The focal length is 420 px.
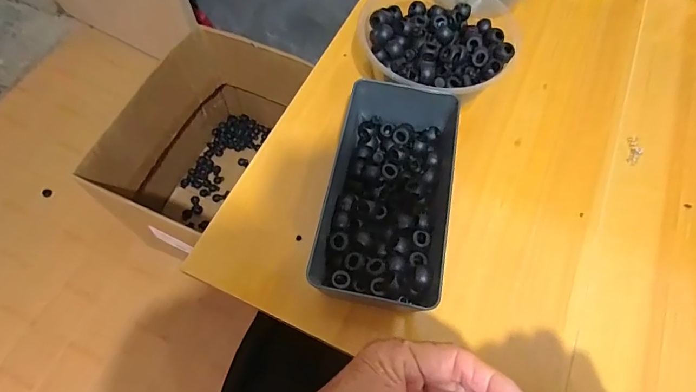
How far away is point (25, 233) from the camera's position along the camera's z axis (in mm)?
887

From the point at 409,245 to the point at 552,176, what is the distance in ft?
0.53

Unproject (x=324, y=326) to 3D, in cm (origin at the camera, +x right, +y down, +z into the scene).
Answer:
(-1.8, 9.8, 31.6)

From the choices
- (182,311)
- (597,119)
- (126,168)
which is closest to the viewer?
(597,119)

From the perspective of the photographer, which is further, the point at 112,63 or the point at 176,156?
the point at 112,63

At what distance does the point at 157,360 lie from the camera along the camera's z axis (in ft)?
2.52

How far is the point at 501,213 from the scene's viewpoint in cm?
36.0

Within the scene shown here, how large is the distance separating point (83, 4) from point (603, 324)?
52.46 inches

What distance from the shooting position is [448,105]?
36.1 cm

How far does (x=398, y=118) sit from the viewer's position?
15.03 inches

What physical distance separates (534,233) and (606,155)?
0.11 metres

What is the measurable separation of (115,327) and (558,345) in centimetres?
76.4

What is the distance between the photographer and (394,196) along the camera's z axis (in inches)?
14.03

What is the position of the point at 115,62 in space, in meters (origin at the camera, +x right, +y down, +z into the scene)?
(-0.598, -0.342, 1.084)

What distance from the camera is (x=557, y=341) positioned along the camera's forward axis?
312 millimetres

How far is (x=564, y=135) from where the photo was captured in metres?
0.40

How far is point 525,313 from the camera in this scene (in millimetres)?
321

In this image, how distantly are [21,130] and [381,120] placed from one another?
0.98 meters

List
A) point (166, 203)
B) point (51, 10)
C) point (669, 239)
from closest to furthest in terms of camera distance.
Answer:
point (669, 239) → point (166, 203) → point (51, 10)

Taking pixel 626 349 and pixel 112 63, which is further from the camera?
pixel 112 63

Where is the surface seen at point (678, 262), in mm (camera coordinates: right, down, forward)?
(269, 54, 344)

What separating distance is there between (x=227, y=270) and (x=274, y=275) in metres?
0.04

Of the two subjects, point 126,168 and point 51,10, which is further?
point 51,10
